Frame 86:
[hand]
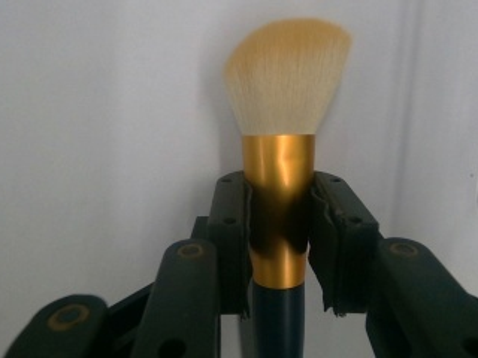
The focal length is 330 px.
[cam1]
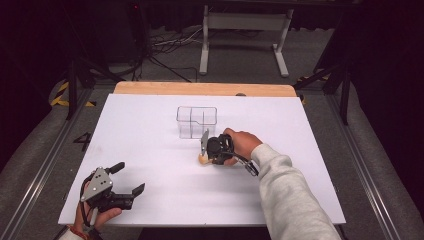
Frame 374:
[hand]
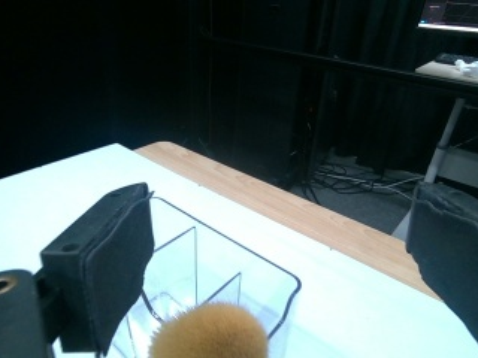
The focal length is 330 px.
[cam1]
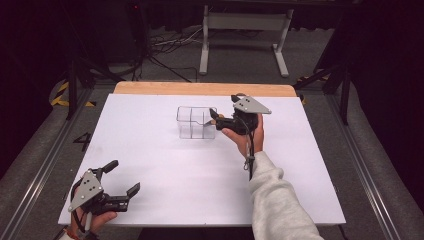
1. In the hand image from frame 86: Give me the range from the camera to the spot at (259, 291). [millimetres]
85
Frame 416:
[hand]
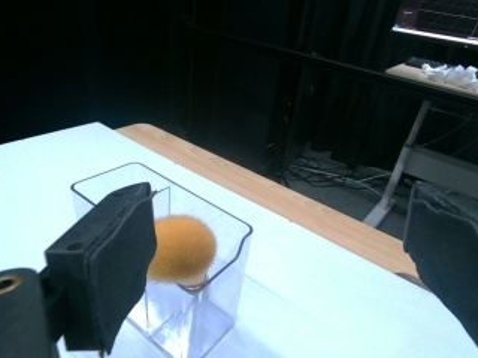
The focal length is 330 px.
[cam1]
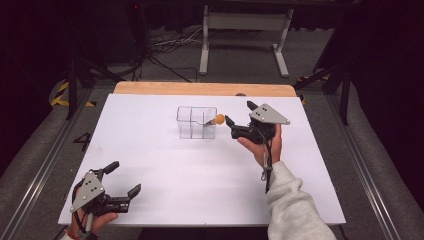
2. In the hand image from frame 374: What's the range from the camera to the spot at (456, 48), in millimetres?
1554
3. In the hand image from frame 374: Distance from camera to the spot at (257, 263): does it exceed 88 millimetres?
yes
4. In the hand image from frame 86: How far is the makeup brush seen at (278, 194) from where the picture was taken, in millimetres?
82
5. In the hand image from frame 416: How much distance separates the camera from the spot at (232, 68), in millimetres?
1581
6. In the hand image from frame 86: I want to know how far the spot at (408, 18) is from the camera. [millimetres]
111
